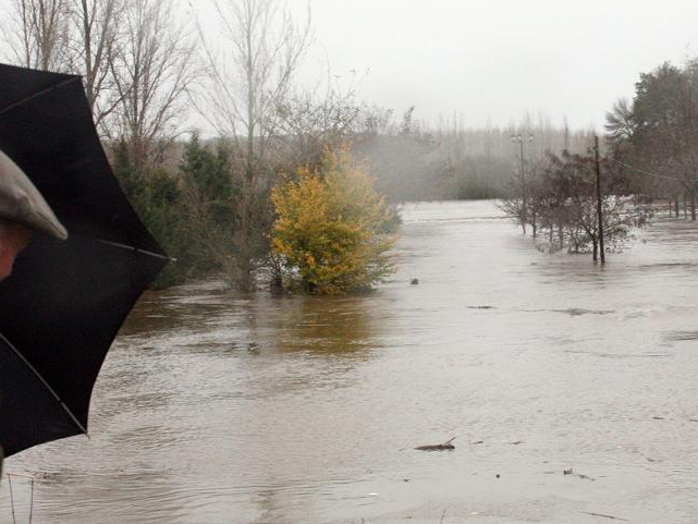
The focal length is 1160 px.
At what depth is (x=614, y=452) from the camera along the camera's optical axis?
8.83m

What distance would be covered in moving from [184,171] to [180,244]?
4.21m

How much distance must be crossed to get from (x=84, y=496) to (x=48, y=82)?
4838 millimetres

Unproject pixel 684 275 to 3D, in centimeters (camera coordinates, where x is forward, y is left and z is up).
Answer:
(2594, -757, -30)

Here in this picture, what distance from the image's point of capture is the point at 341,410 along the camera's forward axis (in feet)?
36.1

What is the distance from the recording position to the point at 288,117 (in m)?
33.0

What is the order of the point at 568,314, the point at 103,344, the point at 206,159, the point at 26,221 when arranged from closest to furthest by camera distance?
the point at 26,221
the point at 103,344
the point at 568,314
the point at 206,159

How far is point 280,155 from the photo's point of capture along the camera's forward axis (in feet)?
93.3

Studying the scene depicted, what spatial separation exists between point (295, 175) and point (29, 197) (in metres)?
23.7

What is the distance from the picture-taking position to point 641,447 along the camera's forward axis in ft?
29.4

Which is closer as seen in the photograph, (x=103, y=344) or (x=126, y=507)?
(x=103, y=344)

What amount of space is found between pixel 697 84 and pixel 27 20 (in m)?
53.8

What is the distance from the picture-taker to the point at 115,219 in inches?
161

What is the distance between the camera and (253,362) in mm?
14505

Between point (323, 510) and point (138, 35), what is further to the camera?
point (138, 35)

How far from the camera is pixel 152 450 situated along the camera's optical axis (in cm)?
959

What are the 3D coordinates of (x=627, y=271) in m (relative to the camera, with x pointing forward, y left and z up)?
(27.66, -6.69, -0.24)

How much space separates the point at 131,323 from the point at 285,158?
29.4ft

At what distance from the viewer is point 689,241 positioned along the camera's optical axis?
4039 cm

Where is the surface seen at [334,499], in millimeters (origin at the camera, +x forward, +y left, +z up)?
(7729, 90, -1558)

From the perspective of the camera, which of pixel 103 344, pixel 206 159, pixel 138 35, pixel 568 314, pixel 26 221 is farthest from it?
pixel 138 35

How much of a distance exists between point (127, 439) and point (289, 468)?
2008 millimetres
